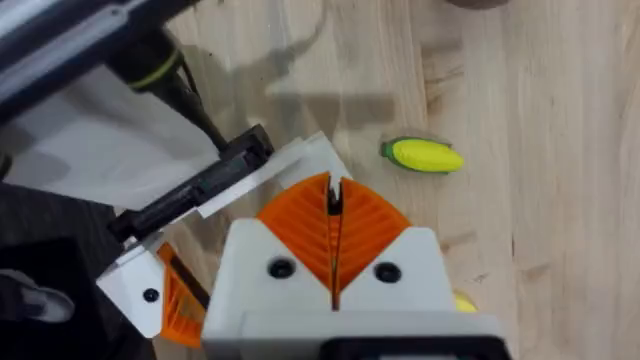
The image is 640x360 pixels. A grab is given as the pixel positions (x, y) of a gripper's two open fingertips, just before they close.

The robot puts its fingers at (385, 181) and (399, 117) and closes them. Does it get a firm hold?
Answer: Yes

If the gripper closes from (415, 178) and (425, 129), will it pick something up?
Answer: Yes

